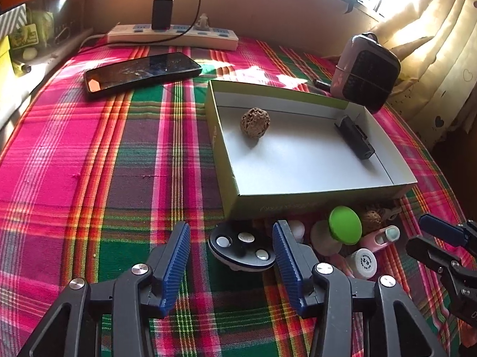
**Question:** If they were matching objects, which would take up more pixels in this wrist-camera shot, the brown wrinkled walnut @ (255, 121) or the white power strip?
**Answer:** the brown wrinkled walnut

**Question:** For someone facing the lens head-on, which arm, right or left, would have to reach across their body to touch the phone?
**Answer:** left

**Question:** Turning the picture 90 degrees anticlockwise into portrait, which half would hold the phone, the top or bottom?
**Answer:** bottom

